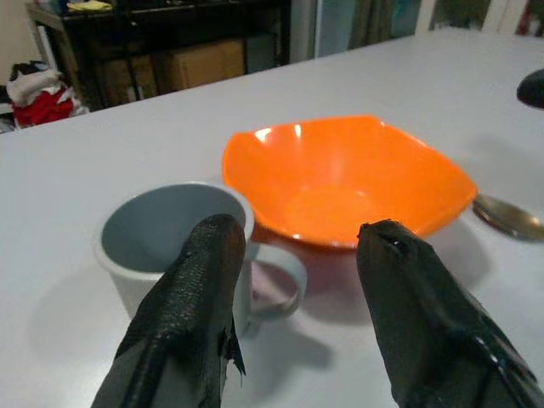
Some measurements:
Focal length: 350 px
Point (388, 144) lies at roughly 346 millimetres from the camera.
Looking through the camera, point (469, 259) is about 285 millimetres away.
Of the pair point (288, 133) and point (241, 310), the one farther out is point (288, 133).
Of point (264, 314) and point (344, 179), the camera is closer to point (264, 314).
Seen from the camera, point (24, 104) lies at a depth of 1359 millimetres.
